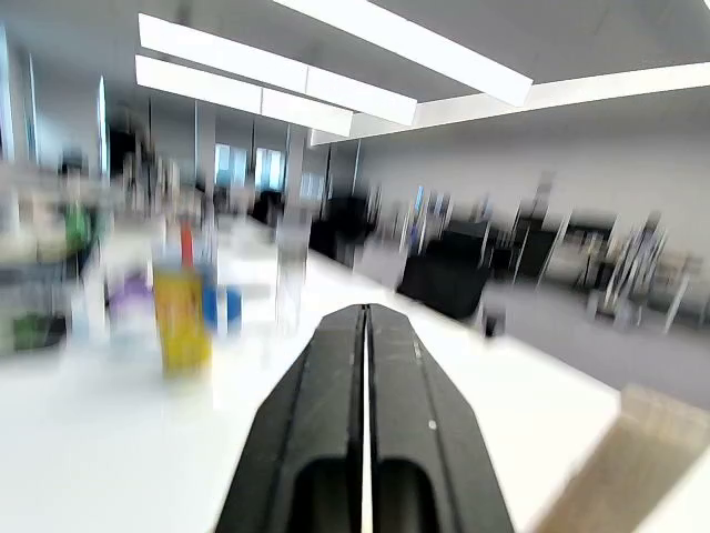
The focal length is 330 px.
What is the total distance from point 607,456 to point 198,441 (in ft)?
1.390

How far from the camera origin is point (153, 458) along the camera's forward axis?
0.388 meters

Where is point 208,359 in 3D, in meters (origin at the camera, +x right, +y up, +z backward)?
(-0.243, -0.109, -0.530)

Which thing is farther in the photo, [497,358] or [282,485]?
[497,358]

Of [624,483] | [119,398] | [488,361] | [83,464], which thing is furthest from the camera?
[488,361]

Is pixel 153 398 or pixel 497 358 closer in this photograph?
pixel 153 398

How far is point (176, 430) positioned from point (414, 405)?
1.545 feet

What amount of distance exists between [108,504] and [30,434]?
0.535 ft

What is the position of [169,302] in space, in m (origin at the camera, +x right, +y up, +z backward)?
(-0.266, -0.017, -0.465)

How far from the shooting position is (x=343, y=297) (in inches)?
41.47

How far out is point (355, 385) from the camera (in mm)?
64

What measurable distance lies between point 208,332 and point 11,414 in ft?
0.812

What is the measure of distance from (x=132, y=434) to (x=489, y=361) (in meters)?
0.647

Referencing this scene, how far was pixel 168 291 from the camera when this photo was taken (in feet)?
1.506

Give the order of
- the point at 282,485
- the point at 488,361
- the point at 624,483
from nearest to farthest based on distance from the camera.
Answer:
1. the point at 282,485
2. the point at 624,483
3. the point at 488,361

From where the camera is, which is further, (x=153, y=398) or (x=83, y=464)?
(x=153, y=398)

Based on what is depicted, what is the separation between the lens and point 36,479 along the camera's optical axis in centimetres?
33.9

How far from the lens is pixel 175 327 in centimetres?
47.9

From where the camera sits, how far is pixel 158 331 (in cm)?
48.8

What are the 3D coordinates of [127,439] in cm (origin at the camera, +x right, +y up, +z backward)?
(-28.5, -18.1, -40.9)

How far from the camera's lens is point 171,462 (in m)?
0.386

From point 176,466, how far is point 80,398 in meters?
0.202

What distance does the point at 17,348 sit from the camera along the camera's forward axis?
1.772ft
